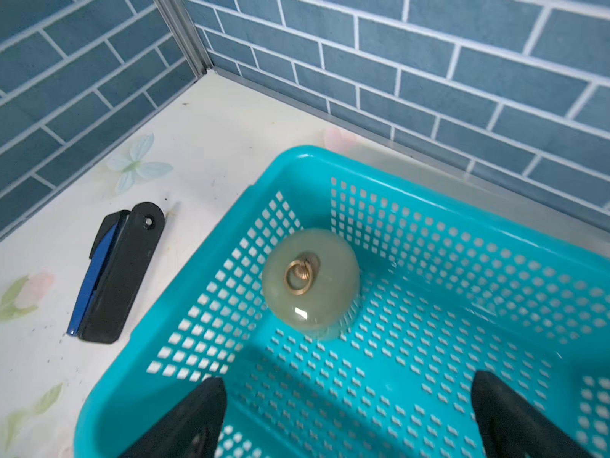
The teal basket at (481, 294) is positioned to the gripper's right.
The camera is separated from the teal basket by 25 centimetres.
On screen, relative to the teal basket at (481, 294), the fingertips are lower.
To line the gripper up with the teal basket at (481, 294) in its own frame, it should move 13 centimetres right and 7 centimetres down.
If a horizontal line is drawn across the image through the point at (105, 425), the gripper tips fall above it.
